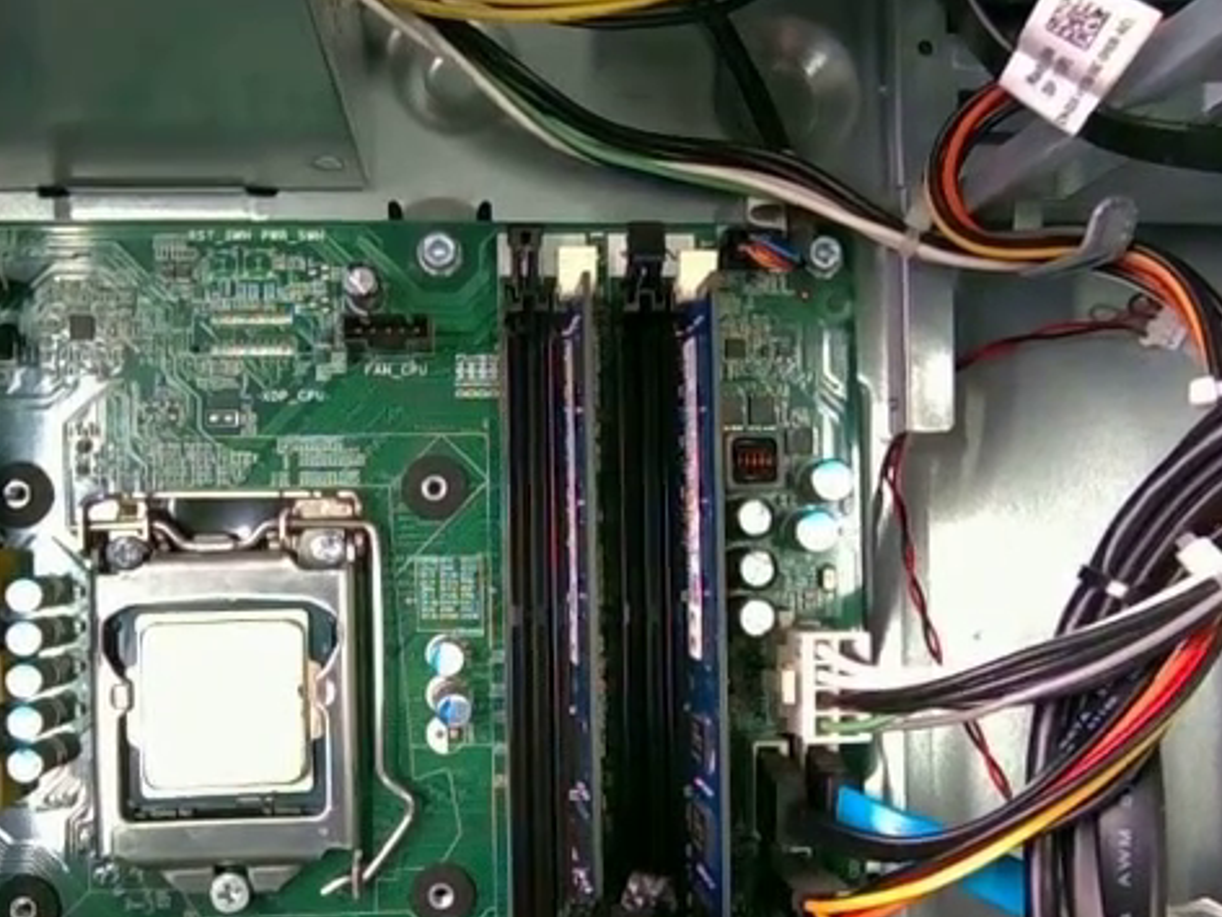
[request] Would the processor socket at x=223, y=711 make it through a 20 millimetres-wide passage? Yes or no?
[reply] no
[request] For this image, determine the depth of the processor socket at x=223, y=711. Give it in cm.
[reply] About 18.2 centimetres.
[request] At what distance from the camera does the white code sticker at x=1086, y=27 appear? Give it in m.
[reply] It's roughly 0.123 metres from the lens.
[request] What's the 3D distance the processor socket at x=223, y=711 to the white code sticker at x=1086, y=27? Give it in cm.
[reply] Approximately 16.5 centimetres.
